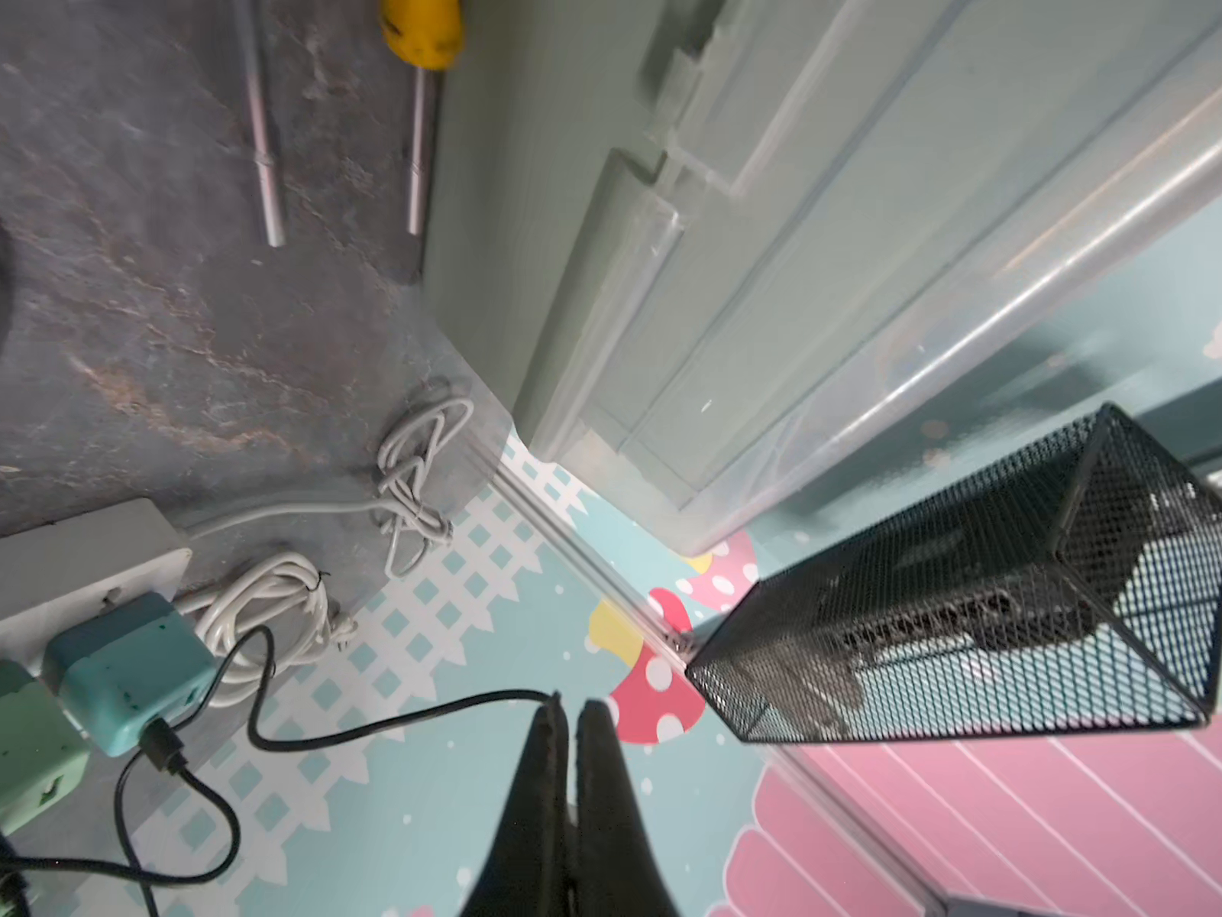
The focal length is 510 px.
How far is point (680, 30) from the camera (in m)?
0.127
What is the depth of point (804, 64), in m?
0.113
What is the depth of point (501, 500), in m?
0.920
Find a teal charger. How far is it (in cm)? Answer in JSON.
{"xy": [126, 675], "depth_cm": 20.1}
